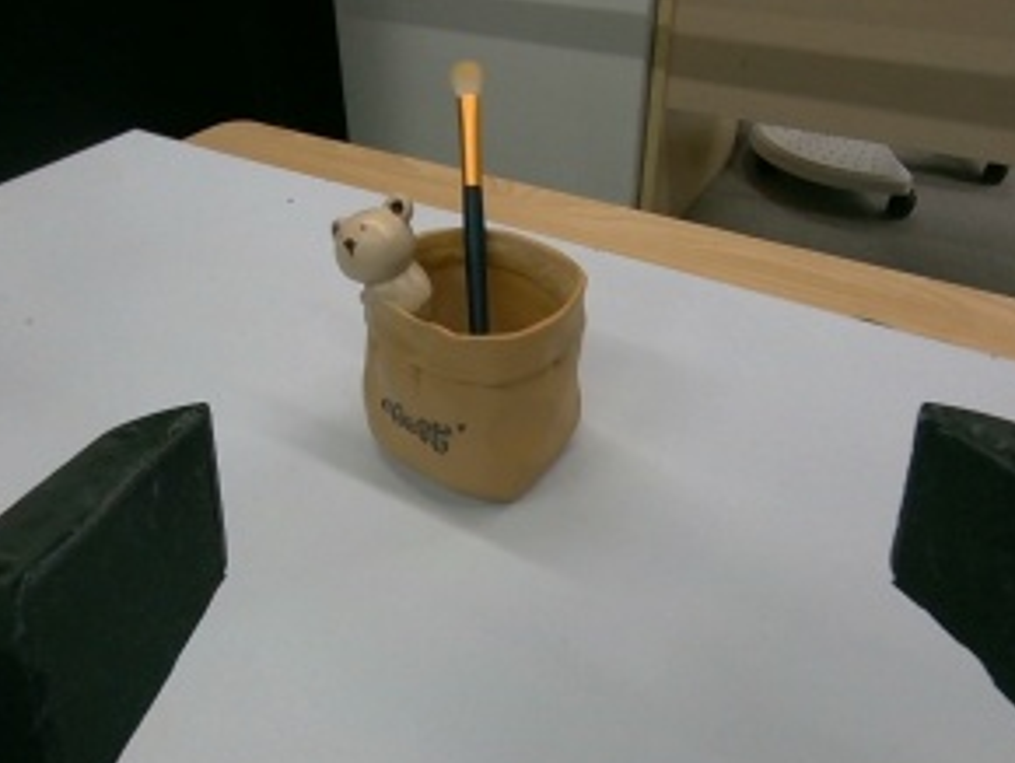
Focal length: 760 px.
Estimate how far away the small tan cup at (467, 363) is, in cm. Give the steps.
True size ≈ 7.5 cm
Opposite edges: (365, 359), (575, 368)
Size in pixels = √((575 − 365)² + (368 − 359)²) = 210 px
Distance = focal length × true size ÷ size in pixels = 760 × 7.5 ÷ 210 = 27.1 cm
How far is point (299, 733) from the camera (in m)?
0.22
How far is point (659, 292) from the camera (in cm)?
39.3
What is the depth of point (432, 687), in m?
0.23
